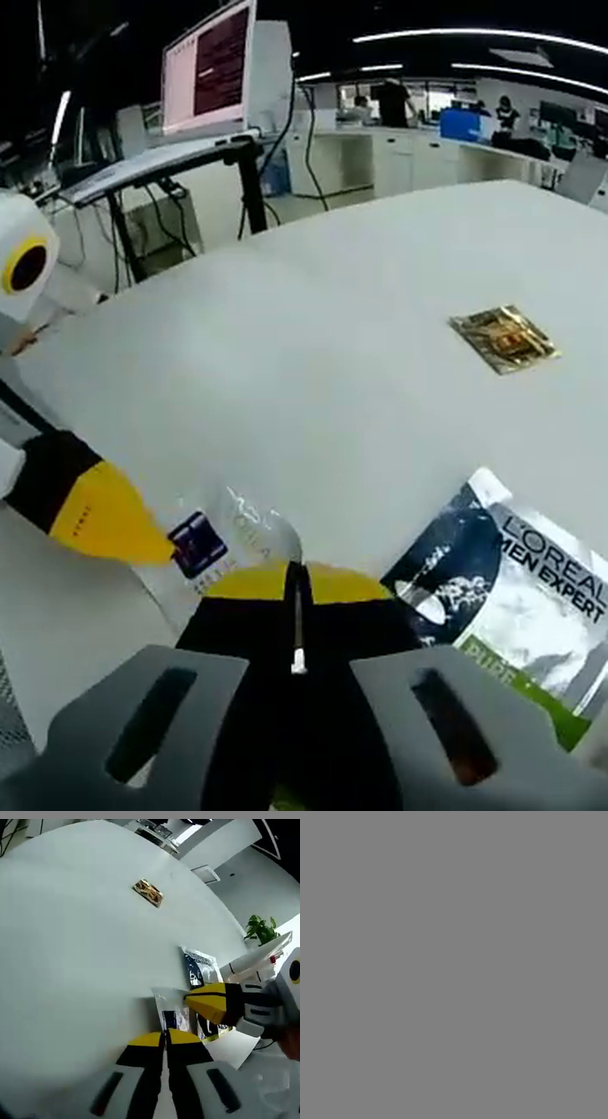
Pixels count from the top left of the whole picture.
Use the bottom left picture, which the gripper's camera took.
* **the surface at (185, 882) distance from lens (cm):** 47.8
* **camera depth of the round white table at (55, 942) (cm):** 10.2
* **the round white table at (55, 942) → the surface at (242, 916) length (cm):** 301.2
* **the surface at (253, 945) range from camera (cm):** 83.0
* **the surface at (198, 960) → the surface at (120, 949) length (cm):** 14.3
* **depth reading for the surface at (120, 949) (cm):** 14.6
